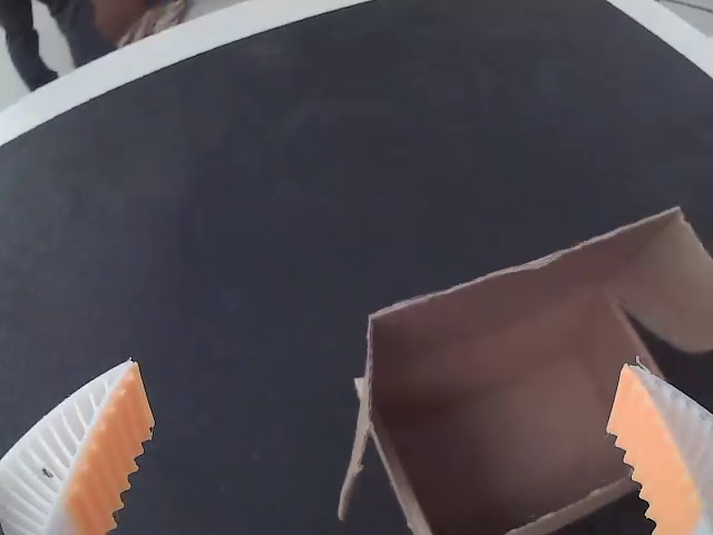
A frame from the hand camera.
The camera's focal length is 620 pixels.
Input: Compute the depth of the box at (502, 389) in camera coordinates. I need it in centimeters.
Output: Around 43.5 centimeters.
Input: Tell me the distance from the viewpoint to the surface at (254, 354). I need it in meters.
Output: Maybe 0.481 meters.
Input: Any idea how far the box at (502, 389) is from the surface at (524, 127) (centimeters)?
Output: Estimated: 32.2 centimeters.
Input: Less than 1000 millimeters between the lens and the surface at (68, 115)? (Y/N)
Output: Y
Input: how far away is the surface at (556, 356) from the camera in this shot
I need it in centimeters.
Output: The surface at (556, 356) sits about 43.3 centimeters away.
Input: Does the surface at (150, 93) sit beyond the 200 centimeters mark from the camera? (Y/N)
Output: N
